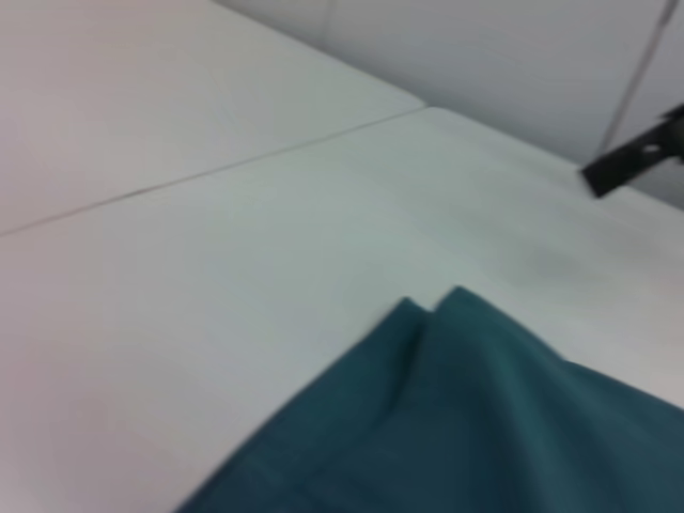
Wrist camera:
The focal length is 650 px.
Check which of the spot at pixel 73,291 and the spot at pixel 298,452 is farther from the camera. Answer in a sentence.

That would be the spot at pixel 73,291.

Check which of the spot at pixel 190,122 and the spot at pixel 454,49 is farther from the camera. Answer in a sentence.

That would be the spot at pixel 454,49.

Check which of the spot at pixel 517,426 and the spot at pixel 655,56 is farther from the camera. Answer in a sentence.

That would be the spot at pixel 655,56.

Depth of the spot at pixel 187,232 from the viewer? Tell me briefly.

Estimated at 15.7in.

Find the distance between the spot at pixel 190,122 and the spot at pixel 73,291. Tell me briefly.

About 10.0in.

